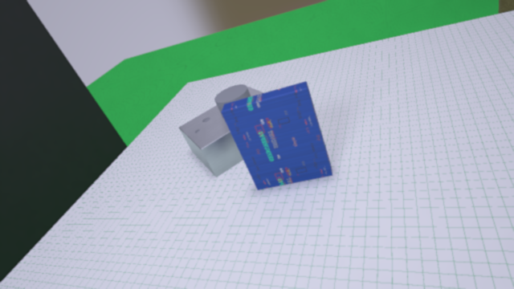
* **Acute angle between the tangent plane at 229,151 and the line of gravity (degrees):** 0
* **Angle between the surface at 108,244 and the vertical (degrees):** 90
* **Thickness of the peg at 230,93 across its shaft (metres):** 0.042
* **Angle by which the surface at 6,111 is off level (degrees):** 90
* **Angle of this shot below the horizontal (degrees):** 31
